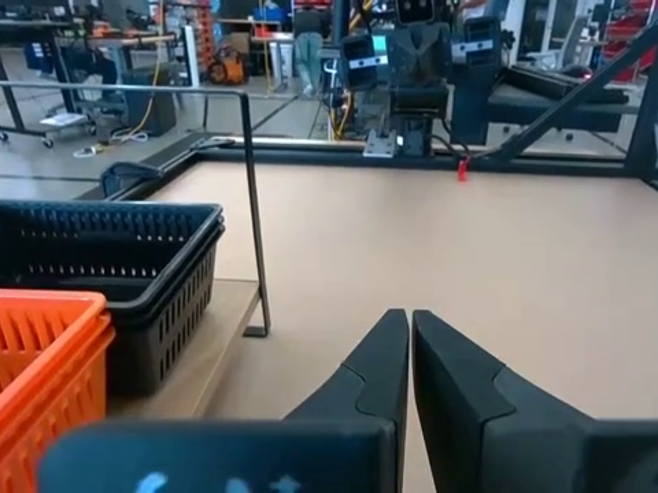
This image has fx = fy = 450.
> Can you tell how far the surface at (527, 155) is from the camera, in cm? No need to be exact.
65 cm
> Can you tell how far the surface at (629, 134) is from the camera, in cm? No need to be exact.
63 cm
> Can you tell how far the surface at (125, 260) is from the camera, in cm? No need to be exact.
32 cm
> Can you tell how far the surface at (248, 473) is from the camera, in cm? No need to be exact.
4 cm
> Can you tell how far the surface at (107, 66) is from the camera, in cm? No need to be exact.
336 cm
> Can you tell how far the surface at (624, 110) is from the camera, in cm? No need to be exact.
64 cm
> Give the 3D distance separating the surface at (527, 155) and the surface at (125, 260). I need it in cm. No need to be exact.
57 cm
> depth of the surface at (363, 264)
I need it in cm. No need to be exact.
41 cm
